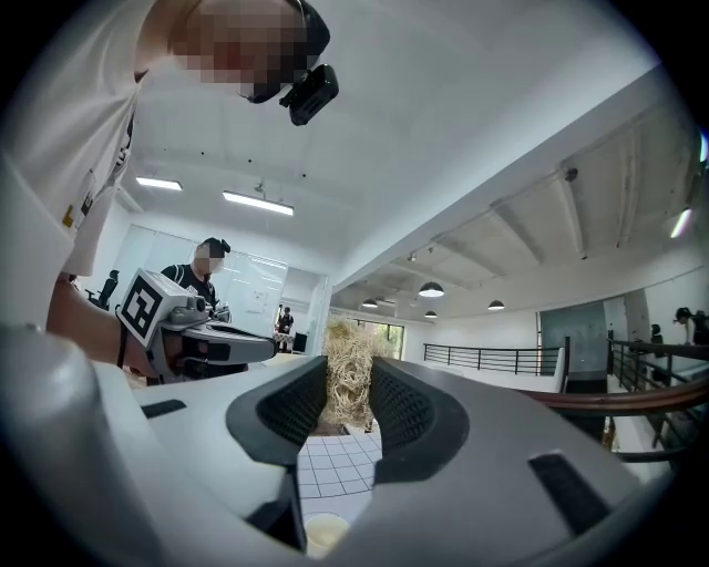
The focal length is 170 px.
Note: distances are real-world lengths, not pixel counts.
Measured point to point, the spot at (223, 234) and the spot at (410, 153) are 12.7 feet apart.
The straight-line distance between the spot at (310, 203) and the spot at (371, 145) is 5.6 feet.
Comparing the spot at (410, 153) and the spot at (310, 203), the smaller distance from the camera belongs to the spot at (410, 153).
Between the spot at (249, 143) and the spot at (406, 294), the lens is nearest to the spot at (249, 143).
